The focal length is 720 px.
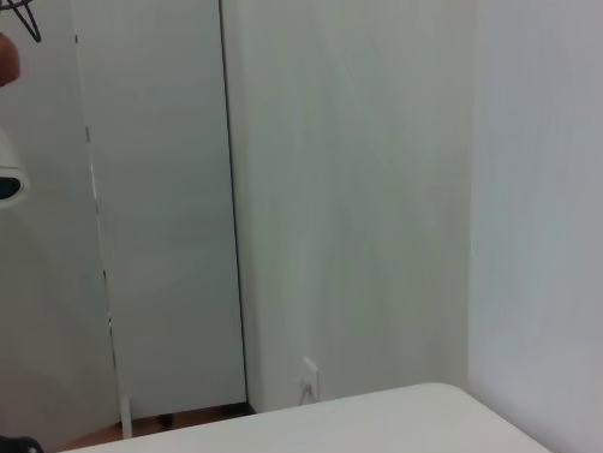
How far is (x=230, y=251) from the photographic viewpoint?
221.0cm

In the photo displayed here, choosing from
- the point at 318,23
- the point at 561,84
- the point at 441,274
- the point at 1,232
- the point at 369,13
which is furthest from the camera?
the point at 1,232

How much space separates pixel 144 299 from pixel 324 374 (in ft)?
2.48

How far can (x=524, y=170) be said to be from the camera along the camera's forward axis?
66.4cm

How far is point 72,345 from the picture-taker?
2134mm

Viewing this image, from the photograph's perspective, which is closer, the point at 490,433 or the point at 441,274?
the point at 490,433

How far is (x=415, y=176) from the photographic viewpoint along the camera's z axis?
1.16 m

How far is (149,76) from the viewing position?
2050 millimetres

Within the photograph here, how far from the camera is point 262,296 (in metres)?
2.02

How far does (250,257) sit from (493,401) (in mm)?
1393

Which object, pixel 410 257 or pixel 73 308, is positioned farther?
pixel 73 308

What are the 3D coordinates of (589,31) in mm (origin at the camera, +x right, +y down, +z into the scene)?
(222, -150, 574)

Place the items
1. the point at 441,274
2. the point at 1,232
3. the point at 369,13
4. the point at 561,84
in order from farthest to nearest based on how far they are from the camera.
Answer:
1. the point at 1,232
2. the point at 369,13
3. the point at 441,274
4. the point at 561,84

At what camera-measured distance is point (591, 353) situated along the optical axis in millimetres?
606

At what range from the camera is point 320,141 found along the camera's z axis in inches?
59.53

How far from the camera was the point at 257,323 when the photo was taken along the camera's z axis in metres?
2.10

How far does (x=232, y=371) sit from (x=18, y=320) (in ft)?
2.15

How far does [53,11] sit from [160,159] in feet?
1.56

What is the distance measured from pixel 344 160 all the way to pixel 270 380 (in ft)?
2.83

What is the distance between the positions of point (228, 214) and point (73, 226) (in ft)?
1.46

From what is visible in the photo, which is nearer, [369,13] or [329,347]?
[369,13]

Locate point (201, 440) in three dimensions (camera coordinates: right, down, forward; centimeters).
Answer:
(-9.3, 20.0, 67.5)

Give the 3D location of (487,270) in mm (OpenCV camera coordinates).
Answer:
(187, 45, 734)
